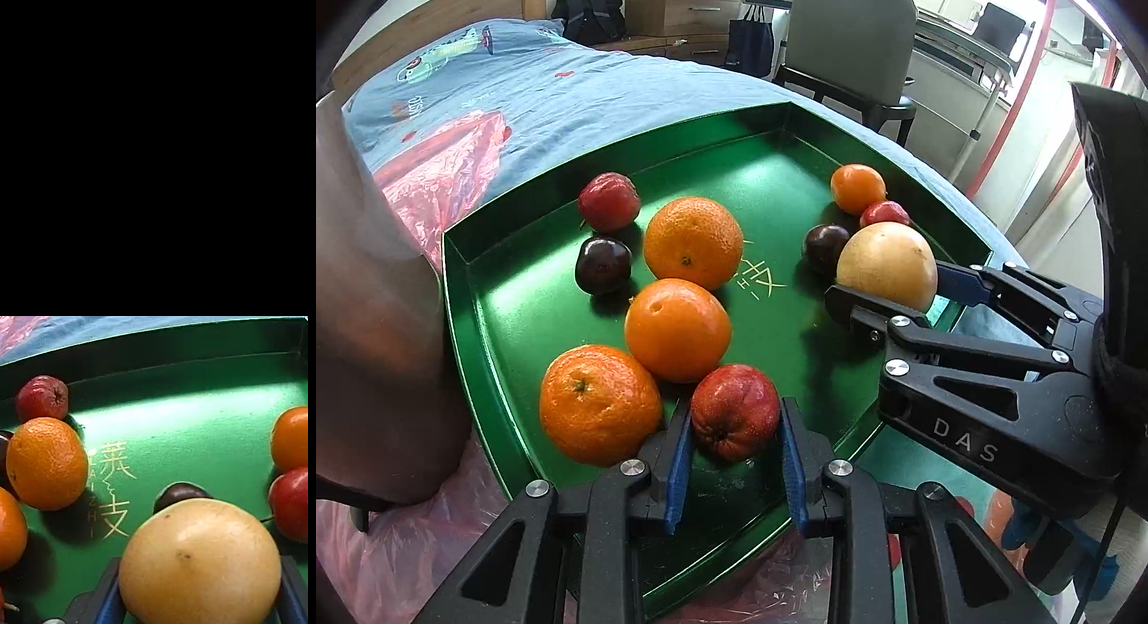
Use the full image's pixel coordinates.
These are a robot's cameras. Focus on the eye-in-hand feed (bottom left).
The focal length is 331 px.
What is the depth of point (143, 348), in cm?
22.3
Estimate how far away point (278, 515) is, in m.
0.135
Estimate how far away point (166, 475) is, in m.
0.171
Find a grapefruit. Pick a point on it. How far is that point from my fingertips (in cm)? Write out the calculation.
Where the fingertips would meet: at (203, 569), depth ≈ 12.9 cm
Grapefruit: at (201, 576), depth ≈ 8.6 cm
Forward = object depth − fingertip depth = 8.6 − 12.9 = -4.3 cm
Right of the fingertips ≈ -0.1 cm
Down from the fingertips ≈ -1.0 cm
Distance = √(forward² + right² + down²) = √((-4.3)² + (-0.1)² + (-1.0)²) = 4.4 cm
